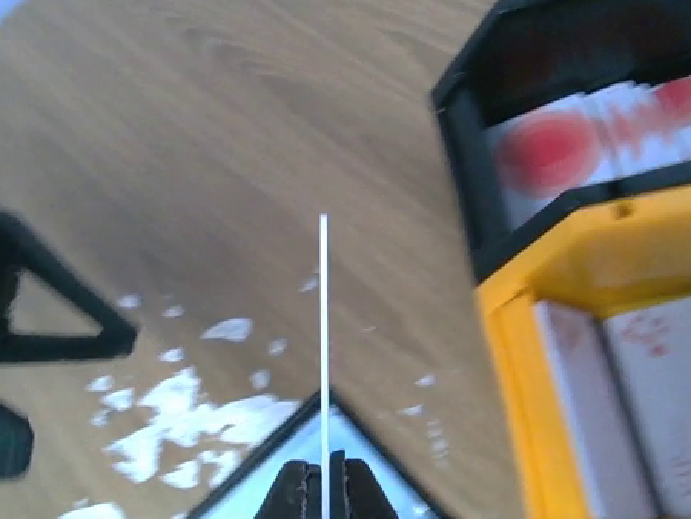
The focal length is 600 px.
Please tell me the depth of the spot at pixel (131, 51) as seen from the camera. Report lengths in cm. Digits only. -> 47.2
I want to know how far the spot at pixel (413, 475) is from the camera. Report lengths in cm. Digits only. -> 27.1
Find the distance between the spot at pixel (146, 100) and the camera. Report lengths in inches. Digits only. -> 17.3
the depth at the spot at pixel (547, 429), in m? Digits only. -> 0.228
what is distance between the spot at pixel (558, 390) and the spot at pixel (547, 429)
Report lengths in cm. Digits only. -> 1.5
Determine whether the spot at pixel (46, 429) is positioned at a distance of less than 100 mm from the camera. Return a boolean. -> false
